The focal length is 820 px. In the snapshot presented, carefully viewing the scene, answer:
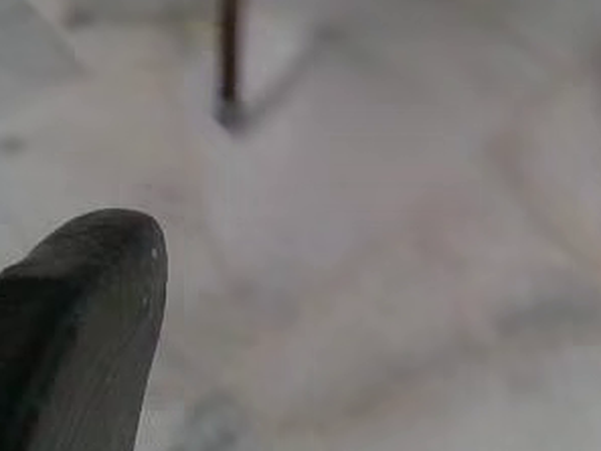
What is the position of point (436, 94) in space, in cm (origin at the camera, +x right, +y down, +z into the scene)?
(13.3, -13.1, 80.2)

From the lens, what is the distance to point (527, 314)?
68.2cm

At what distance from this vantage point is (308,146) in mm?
806

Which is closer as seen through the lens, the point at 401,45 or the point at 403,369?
the point at 403,369

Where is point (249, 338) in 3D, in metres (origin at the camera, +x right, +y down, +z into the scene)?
(-0.046, 0.100, 0.740)

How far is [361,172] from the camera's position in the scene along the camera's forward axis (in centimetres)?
78.8

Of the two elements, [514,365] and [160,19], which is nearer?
[514,365]

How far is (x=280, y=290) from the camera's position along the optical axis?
752mm

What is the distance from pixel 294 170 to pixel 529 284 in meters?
0.25

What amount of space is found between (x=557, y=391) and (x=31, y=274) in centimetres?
63.6

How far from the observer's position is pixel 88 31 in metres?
0.87

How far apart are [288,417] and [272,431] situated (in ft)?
0.06

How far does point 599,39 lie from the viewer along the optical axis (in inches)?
30.54

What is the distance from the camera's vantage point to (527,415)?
657 mm

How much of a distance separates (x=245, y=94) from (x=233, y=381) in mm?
289

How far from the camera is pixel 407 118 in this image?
0.80 metres

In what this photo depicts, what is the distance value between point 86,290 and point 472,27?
0.79 metres

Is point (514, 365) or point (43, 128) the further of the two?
point (43, 128)

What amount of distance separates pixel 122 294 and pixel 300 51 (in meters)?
0.77

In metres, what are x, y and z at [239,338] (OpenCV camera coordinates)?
(-0.055, 0.100, 0.742)

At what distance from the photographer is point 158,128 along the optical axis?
32.83 inches
